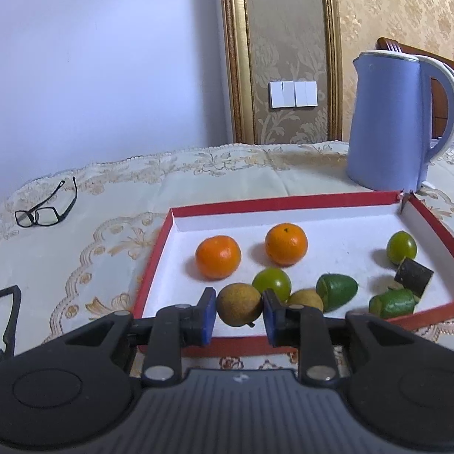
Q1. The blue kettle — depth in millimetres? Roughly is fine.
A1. about 372 millimetres

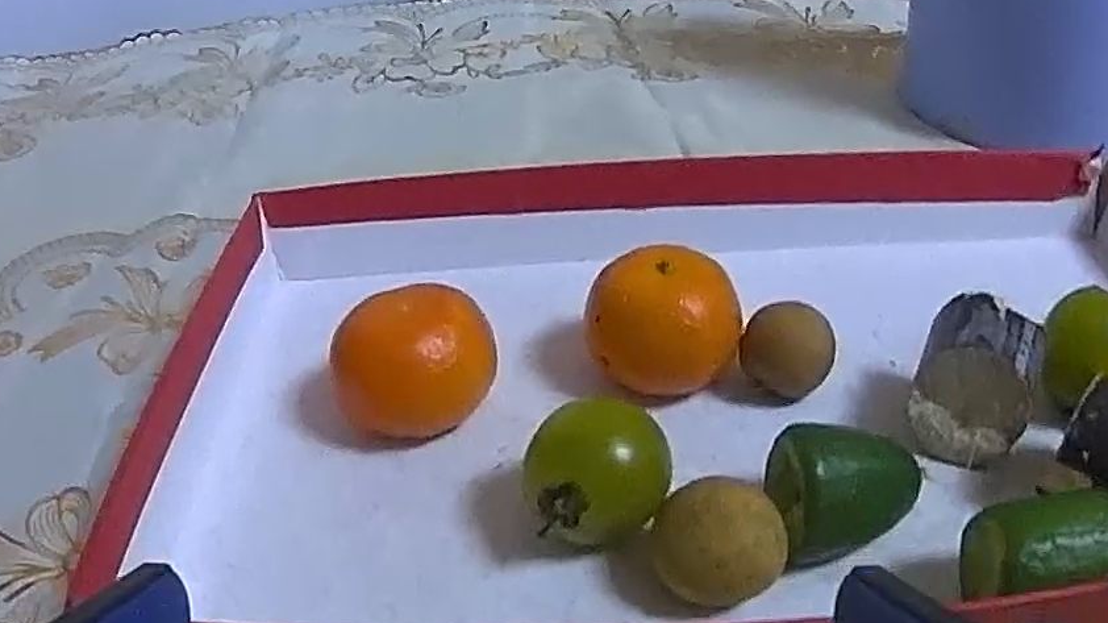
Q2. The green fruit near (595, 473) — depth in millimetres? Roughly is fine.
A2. about 210 millimetres

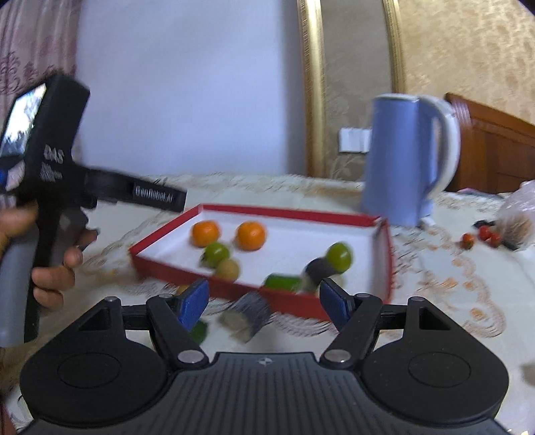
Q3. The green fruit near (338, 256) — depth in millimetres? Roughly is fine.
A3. about 277 millimetres

